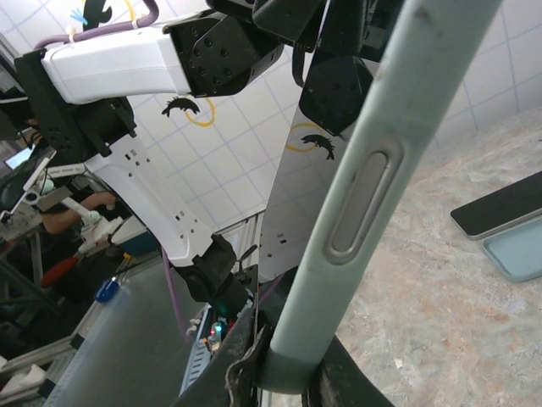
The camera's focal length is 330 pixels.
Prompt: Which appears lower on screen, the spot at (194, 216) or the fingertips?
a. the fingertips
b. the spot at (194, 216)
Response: a

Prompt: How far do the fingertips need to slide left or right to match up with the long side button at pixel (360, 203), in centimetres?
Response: 1.2 centimetres to the right

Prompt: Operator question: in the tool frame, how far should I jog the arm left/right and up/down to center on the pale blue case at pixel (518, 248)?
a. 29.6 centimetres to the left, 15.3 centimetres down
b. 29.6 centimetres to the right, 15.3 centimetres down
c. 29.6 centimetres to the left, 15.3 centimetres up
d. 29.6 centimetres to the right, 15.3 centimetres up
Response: b

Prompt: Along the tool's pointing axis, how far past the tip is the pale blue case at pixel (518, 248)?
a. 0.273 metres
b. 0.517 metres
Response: a

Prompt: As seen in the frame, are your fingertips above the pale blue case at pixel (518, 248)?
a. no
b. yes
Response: a

